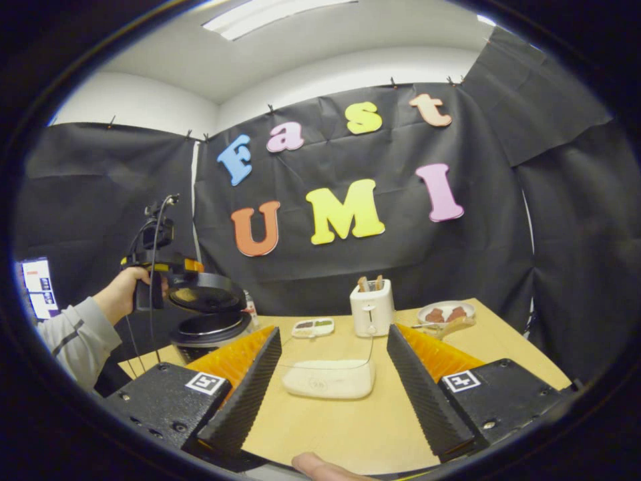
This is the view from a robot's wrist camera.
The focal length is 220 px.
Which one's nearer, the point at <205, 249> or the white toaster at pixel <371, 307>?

the white toaster at pixel <371, 307>

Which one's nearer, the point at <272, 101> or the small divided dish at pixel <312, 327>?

the small divided dish at pixel <312, 327>

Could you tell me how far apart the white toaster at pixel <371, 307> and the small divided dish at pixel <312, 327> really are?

approximately 28.0 cm

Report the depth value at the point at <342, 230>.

approximately 102.1 cm

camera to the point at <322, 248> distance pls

approximately 104.5 cm

